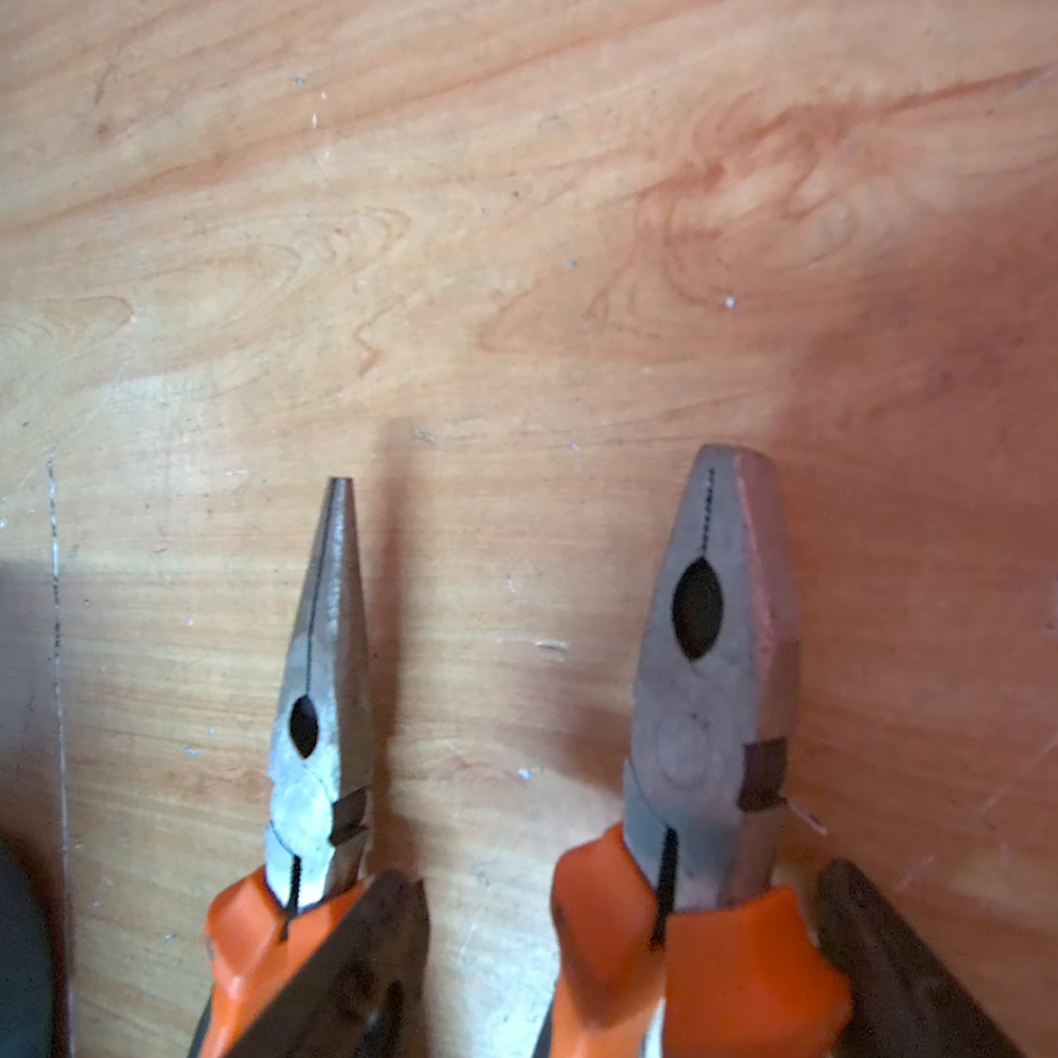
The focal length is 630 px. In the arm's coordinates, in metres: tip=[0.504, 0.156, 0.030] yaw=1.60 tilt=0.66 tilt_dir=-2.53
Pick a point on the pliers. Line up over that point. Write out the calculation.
Pliers: pixel (676, 923)
Spot straight below the gripper: (622, 902)
Offset right in the image ≈ 0.012 m
Offset up in the image ≈ 0.005 m (measured in the arm's xy plane; from this camera angle, the point appears below the landing spot)
Image right, in the arm's axes = (cos(yaw), sin(yaw)) = (cos(1.60), sin(1.60)) = (-0.029, 1.000)
Image up, in the arm's axes = (-sin(yaw), cos(yaw)) = (-1.000, -0.029)
Move = offset right × image right + offset up × image up = 0.012 × (-0.029, 1.000) + 0.005 × (-1.000, -0.029) = (-0.005, 0.012) m
New position = tip + move = (0.504, 0.156) + (-0.005, 0.012) = (0.499, 0.168) m
Distance to move = √((-0.005)² + 0.012²) = 0.013 m
Lined up before moving (within 0.02 m)? 0.013 < 0.02, so yes
